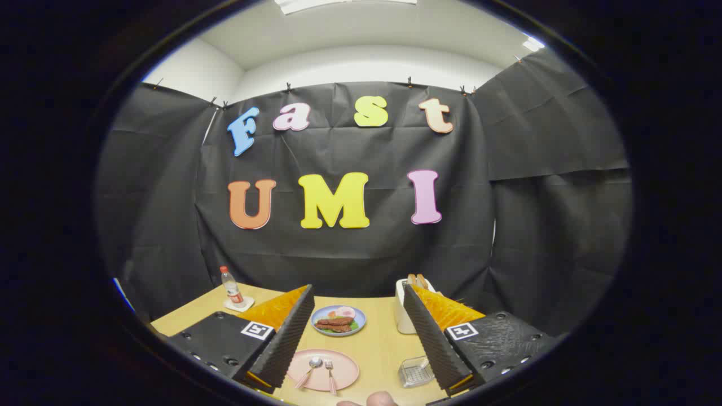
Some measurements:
depth excess of the point at (241, 195) over the point at (510, 248)	146 millimetres
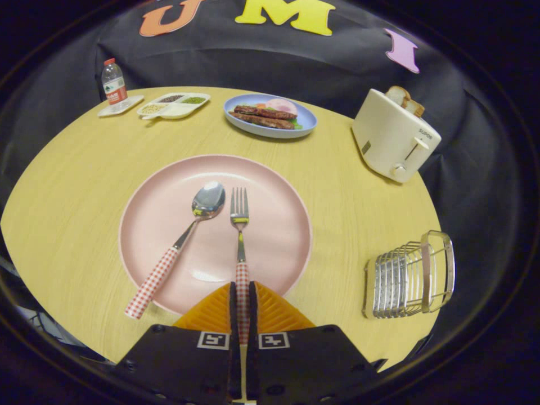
depth excess of the point at (174, 116) over the point at (107, 193)	111 millimetres
